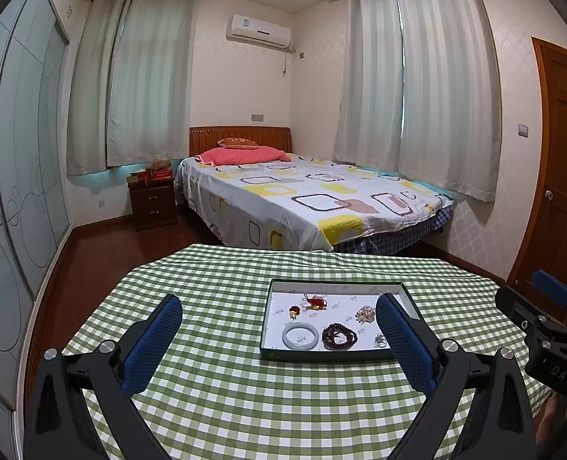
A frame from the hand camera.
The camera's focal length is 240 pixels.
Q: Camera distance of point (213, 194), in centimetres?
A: approx. 151.6 centimetres
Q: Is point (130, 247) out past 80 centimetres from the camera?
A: yes
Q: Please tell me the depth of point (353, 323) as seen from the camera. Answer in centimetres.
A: approx. 45.6 centimetres
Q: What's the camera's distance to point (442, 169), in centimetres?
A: approx. 149.0 centimetres
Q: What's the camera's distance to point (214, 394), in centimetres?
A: approx. 29.3 centimetres
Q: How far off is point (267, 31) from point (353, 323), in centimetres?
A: approx. 321.0 centimetres
